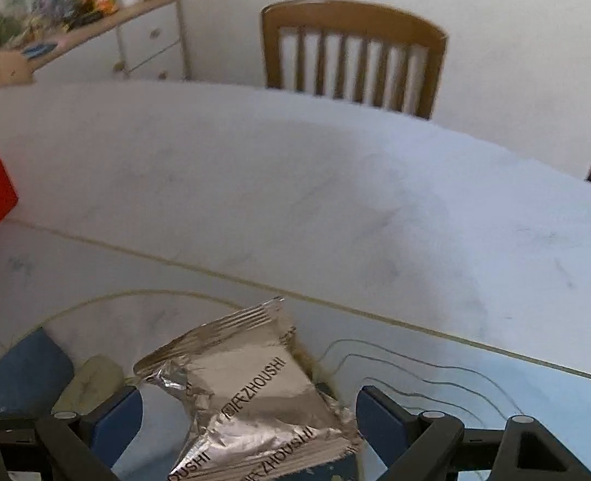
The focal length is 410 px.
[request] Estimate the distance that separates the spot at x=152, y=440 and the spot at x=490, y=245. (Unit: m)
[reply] 0.276 m.
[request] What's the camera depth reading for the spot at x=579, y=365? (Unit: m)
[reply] 0.223 m.
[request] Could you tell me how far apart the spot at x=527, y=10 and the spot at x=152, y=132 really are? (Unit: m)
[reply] 0.949 m.
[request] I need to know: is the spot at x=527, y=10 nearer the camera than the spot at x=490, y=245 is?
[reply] No.
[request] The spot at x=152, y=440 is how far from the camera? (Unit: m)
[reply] 0.184 m.
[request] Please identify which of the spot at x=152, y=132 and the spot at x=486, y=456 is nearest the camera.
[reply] The spot at x=486, y=456.
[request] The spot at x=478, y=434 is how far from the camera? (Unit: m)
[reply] 0.085 m.
